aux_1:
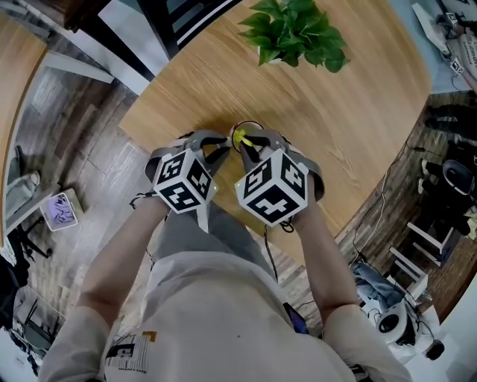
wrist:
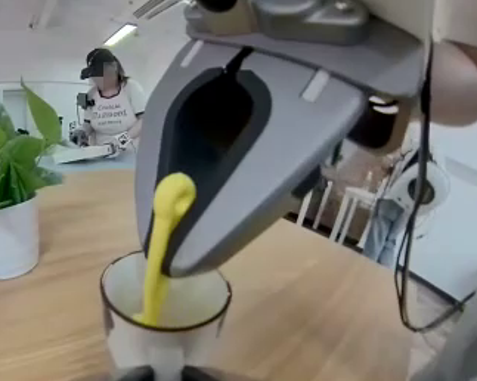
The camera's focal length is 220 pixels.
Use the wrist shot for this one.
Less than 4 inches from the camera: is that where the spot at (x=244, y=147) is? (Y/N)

Y

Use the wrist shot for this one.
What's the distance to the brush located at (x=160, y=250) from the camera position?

about 3.4 inches

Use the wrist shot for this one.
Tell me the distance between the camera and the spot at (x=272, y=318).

about 9.4 inches

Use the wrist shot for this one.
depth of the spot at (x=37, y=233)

about 8.2 inches

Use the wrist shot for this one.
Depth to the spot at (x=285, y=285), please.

about 12.5 inches

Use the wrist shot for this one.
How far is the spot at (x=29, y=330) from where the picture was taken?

about 4.5 inches

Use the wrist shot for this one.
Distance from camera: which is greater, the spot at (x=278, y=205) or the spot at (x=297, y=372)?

the spot at (x=297, y=372)

